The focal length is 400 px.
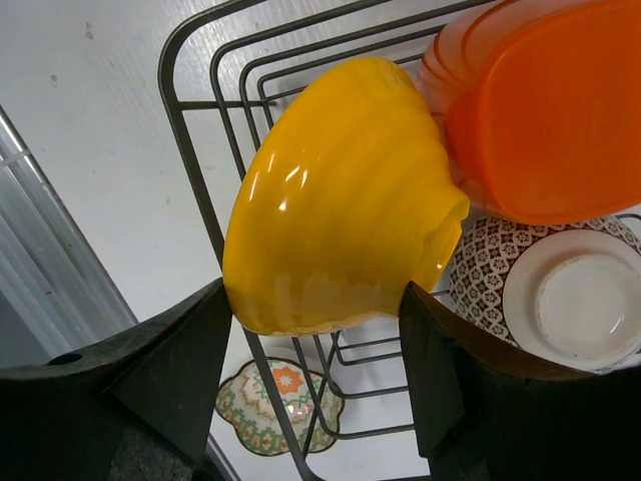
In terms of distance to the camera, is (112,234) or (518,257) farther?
(112,234)

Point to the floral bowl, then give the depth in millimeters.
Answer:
(262,413), 332 millimeters

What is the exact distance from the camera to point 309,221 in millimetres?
123

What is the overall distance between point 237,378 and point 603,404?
307mm

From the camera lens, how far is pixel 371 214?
128 millimetres

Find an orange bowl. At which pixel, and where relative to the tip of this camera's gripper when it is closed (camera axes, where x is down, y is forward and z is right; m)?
(541, 111), offset (-0.068, 0.002, 0.088)

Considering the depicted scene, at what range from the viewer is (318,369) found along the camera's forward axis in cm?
32.1

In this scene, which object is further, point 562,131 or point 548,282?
point 548,282

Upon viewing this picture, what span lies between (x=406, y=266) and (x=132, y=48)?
22.6 centimetres

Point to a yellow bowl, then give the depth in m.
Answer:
(341, 191), 0.123 m

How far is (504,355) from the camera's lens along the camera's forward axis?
0.253 ft

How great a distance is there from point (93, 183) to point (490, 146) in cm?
26.4

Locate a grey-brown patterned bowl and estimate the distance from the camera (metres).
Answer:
[491, 276], 0.218 metres

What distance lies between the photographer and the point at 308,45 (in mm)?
228

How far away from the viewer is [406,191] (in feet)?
0.43

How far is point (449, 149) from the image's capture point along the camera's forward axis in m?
0.20

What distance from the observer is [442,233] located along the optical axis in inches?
5.58

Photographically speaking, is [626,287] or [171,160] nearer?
[626,287]

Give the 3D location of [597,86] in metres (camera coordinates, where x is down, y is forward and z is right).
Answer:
(-0.057, 0.147, 0.101)

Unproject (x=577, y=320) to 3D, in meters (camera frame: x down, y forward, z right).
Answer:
(0.041, 0.194, 0.124)

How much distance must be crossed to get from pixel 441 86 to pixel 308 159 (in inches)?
4.64
